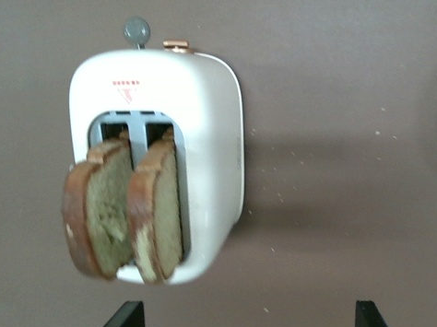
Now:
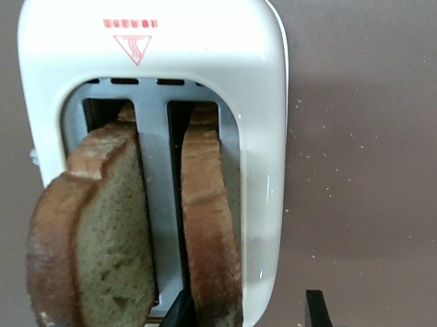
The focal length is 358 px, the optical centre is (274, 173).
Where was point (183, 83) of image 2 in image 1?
[154, 113]
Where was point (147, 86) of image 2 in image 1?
[135, 115]
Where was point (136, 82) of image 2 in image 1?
[129, 113]
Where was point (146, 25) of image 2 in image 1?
[133, 83]
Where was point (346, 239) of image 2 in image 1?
[296, 235]
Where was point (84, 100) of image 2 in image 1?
[101, 124]
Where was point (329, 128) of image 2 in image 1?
[276, 149]
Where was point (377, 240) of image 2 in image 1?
[321, 237]
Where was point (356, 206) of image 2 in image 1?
[302, 209]
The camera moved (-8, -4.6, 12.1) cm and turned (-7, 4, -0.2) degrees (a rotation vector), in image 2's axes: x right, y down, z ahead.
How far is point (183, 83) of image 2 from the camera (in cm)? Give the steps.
In image 1: (154, 113)
Lens distortion: small
Corrected for the turn = (154, 113) rotated by (7, -4, 0.2) degrees = (122, 64)
Shift in x = 122 - 183 = -61 px
Pixels from centre = 122 - 274 = -152 px
Depth = (focal length * move right - pixels from centre * move ahead) / shift = (358 * (-8) - (-152) * 12.1) / (-61) = (-2864 - (-1839.2)) / (-61) = -1024.8 / (-61) = 16.8 cm
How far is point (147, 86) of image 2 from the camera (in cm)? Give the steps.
In image 1: (135, 115)
Lens distortion: small
Corrected for the turn = (135, 115) rotated by (7, -4, 0.2) degrees = (101, 66)
Shift in x = 101 - 147 = -46 px
Pixels from centre = 101 - 274 = -173 px
Depth = (focal length * move right - pixels from centre * move ahead) / shift = (358 * (-8) - (-173) * 12.1) / (-46) = (-2864 - (-2093.3)) / (-46) = -770.7 / (-46) = 16.8 cm
